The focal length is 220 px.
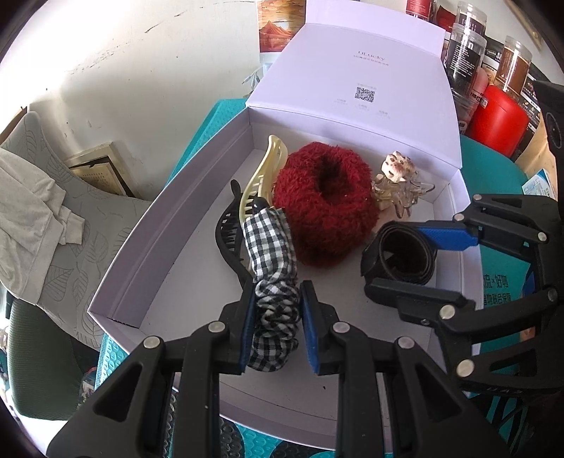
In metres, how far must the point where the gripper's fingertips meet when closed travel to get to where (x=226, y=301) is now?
0.04

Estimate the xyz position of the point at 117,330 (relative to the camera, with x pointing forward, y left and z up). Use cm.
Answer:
(9.9, 9.9, -6.3)

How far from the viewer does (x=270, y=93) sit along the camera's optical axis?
186 millimetres

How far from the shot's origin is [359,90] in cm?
17.0

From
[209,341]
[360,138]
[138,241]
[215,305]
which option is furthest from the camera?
[360,138]

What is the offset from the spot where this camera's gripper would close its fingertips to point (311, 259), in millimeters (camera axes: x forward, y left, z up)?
(15, -23, 14)

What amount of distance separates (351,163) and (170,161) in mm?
579

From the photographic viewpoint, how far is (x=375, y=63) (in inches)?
6.94

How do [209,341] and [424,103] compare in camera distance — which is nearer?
[209,341]

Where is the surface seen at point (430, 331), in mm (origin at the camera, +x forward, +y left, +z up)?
(124, -118, -79)

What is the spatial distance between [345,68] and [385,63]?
54 millimetres

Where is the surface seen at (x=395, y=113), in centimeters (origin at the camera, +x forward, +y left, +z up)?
(15.8, -10.7, 10.4)

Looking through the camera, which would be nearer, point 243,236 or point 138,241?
point 138,241

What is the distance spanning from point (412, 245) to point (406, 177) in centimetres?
4.7

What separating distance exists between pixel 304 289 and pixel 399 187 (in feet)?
0.31

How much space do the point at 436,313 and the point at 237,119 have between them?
206 mm

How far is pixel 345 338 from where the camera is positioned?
0.234ft

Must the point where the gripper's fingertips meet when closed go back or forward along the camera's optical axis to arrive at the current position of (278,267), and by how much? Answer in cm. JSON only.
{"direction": "back", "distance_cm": 2.0}

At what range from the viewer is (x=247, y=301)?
97 mm

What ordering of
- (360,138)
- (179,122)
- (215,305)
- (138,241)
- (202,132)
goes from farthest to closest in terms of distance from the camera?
(179,122) > (202,132) > (360,138) > (215,305) > (138,241)

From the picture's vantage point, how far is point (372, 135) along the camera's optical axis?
0.542ft

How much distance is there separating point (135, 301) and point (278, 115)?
19.7cm

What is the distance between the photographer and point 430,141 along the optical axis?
14.7 cm

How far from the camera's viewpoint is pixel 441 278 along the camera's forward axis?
0.14 m

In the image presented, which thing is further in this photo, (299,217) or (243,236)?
(243,236)

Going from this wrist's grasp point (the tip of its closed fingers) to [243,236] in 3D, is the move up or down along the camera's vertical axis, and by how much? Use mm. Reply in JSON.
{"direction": "up", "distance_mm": 29}

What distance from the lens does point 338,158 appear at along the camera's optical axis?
0.525 ft
